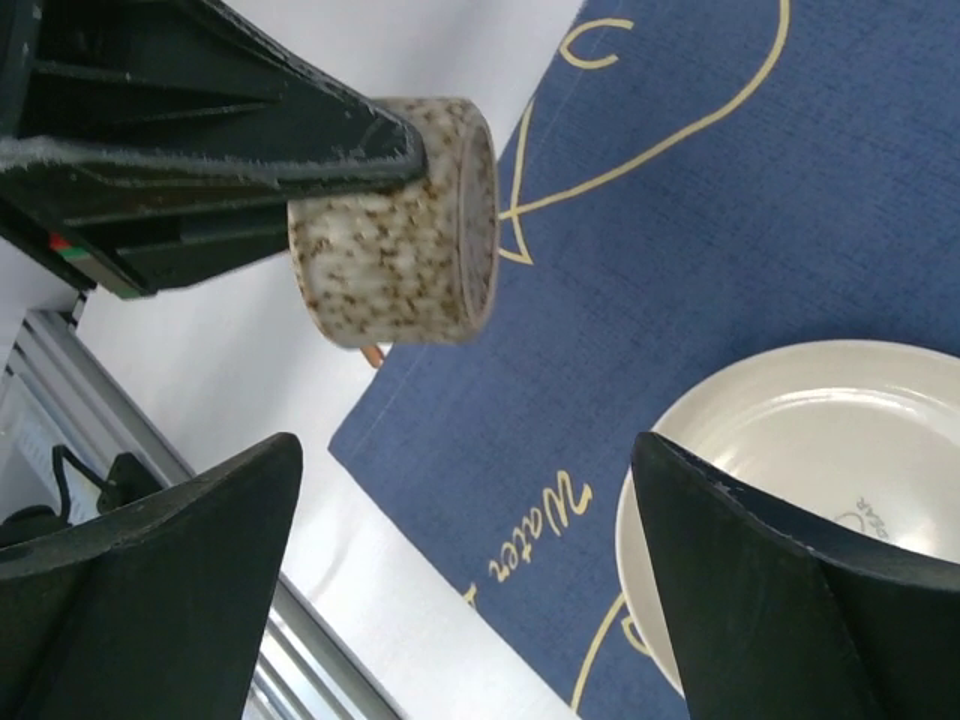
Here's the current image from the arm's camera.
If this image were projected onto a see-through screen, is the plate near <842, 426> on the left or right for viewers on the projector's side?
right
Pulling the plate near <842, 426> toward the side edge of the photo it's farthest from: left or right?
left
